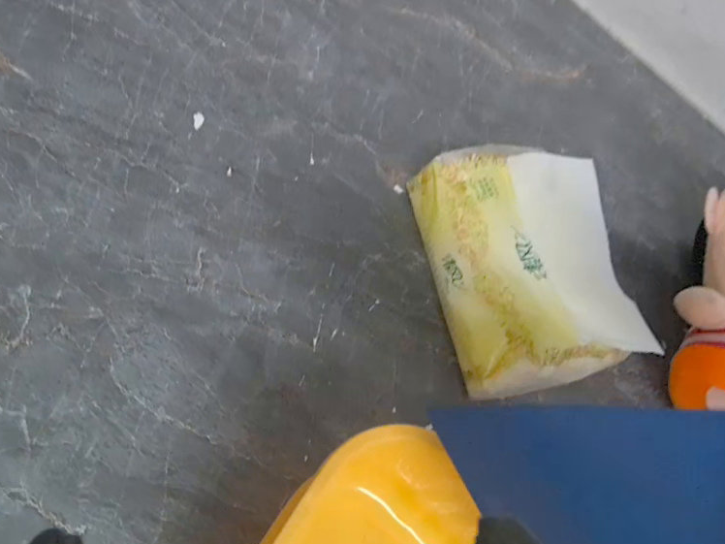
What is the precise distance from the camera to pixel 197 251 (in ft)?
1.098

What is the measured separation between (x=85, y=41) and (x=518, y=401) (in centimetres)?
31.1

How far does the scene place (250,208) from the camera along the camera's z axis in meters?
0.357

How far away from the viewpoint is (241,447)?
0.315 m

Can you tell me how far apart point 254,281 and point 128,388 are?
0.083 meters

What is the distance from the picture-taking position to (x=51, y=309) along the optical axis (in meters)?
0.292

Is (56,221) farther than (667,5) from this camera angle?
No

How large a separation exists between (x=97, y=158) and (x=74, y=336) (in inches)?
3.54

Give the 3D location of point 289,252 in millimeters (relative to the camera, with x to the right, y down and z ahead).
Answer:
(-42, -12, 360)

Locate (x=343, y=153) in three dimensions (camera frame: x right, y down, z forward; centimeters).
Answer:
(-1.4, -7.0, 39.9)

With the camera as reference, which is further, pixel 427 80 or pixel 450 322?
pixel 427 80

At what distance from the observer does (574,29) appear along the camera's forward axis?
1.797 ft

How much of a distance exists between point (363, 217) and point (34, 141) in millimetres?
188

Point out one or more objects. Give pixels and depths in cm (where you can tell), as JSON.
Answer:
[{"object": "yellow tissue pack", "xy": [520, 273], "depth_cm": 36.7}, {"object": "envelope", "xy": [661, 529]}]

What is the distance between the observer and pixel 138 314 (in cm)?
31.1

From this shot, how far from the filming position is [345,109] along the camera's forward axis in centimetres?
41.1

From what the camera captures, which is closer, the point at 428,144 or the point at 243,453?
the point at 243,453

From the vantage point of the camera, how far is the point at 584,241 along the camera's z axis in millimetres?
408
